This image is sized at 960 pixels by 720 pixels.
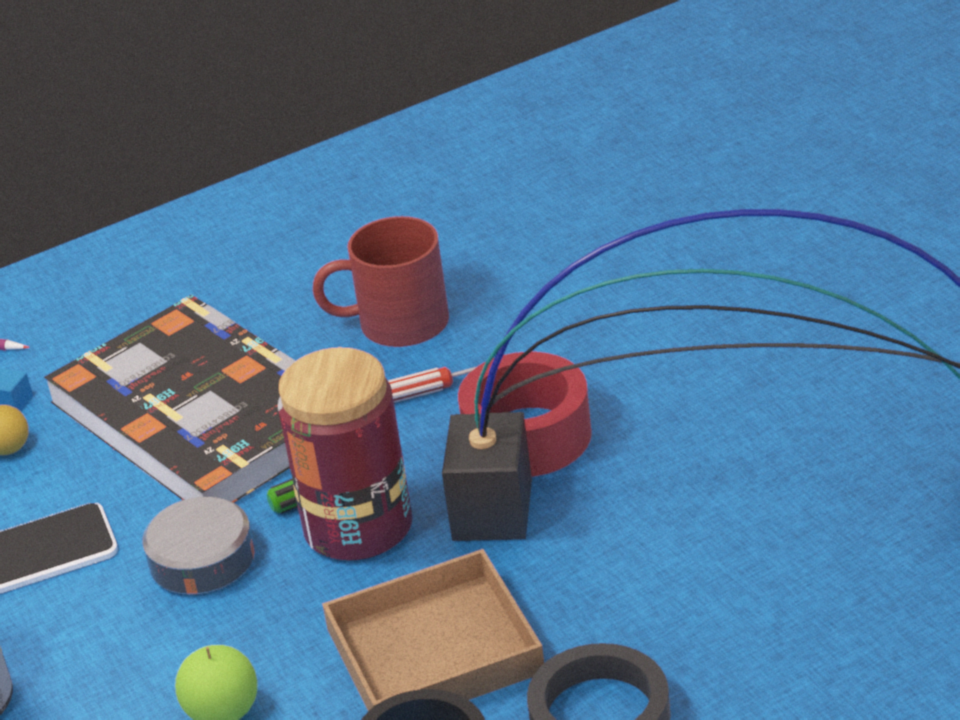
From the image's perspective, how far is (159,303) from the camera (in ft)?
7.06

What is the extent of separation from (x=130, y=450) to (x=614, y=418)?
0.41m

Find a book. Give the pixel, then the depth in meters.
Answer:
(183,401), 1.978 meters

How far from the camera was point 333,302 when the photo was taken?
2.12m

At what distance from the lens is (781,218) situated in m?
2.15

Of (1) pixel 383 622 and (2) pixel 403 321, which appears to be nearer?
(1) pixel 383 622

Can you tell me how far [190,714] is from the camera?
66.23 inches

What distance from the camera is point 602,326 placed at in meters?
2.05

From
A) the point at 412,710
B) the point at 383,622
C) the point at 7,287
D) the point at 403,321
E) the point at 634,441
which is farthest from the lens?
the point at 7,287

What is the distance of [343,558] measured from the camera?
5.992ft

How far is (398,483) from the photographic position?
71.37 inches

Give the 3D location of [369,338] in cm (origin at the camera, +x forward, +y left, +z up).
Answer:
(206.9, 9.8, 1.9)

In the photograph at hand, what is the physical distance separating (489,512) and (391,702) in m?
0.23

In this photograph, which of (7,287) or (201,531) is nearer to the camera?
(201,531)

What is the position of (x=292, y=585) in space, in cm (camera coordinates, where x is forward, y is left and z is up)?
(181.8, 14.7, -17.6)

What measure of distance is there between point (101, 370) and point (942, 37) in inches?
37.19

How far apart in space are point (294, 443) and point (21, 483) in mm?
309

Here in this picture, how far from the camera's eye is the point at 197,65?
3.98 metres

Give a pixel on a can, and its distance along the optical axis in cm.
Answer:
(198, 545), 181.5 cm
